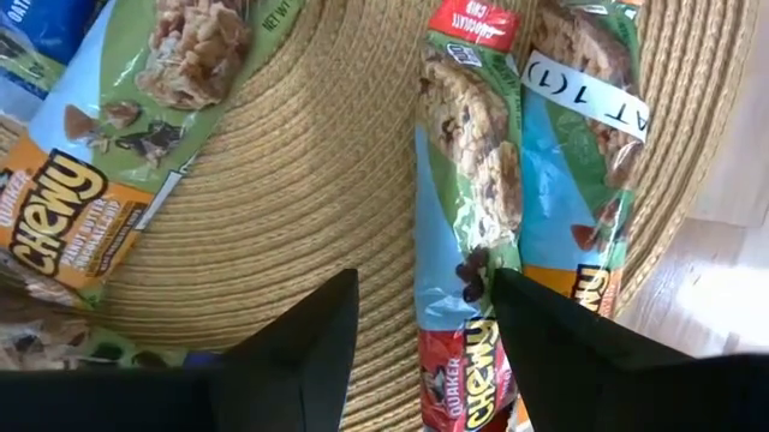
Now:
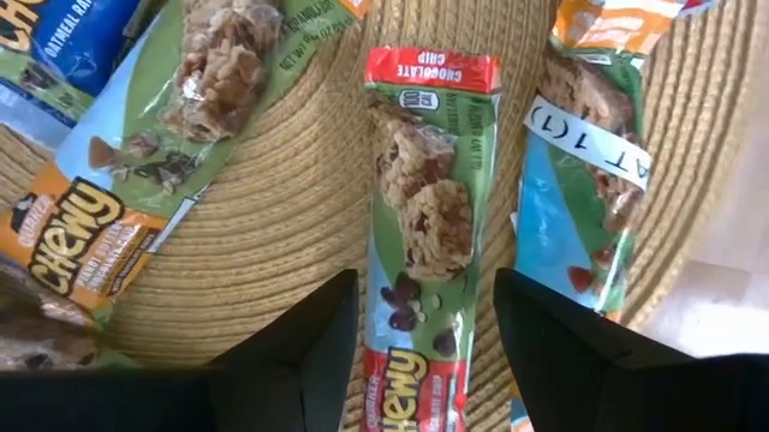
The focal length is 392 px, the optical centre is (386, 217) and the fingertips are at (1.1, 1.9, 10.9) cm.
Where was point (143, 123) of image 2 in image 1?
[120, 89]
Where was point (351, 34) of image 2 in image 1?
out of view
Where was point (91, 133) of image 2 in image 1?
[66, 102]
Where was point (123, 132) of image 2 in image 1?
[99, 100]
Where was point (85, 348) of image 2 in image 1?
[76, 328]
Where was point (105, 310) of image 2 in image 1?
[94, 290]
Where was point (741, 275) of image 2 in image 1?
[738, 230]
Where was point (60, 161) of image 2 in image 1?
[34, 133]
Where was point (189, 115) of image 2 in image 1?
[169, 81]
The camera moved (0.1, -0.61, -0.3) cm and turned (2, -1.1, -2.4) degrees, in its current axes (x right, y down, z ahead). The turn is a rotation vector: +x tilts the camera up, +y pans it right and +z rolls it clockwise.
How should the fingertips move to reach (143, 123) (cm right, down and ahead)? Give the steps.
In image 1: (120, 89)
Lens distortion: small
With the camera's turn undone = (120, 89) rotated by (-2, 1.1, 2.4) degrees = (139, 95)
Parallax in y = 95 − 123 = -28 px
Pixels from centre = 95 − 217 = -122 px
Depth = (focal length × move down − pixels from centre × move ahead) ÷ parallax = (392 × (-0.61) − (-122) × (-0.3)) ÷ (-28) = (-239.12 − 36.6) ÷ (-28) = -275.72 ÷ (-28) = 9.8 cm
Right of the camera = (x − centre x) × depth ÷ focal length = (143 − 386) × 9.8 ÷ 392 = -6.1 cm
Down from the camera = (y − centre y) × depth ÷ focal length = (123 − 217) × 9.8 ÷ 392 = -2.4 cm
From the fingertips = (right, down, depth) − fingertips = (-6.1, -2.4, 9.8) − (1.1, 1.9, 10.9) = (-7.2, -4.3, -1.1) cm
Would closing now pinch that exact spot? no
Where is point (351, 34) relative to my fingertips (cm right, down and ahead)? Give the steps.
In image 1: out of view, so can't triangulate
Depth by eye ≈ 11.6 cm
Right of the camera = (x − centre x) × depth ÷ focal length = (351 − 386) × 11.6 ÷ 392 = -1.0 cm
Down from the camera = (y − centre y) × depth ÷ focal length = (34 − 217) × 11.6 ÷ 392 = -5.4 cm
From the fingertips = (right, down, depth) − fingertips = (-1.0, -5.4, 11.6) − (1.1, 1.9, 10.9) = (-2.1, -7.3, 0.7) cm
Would closing now pinch that exact spot? no
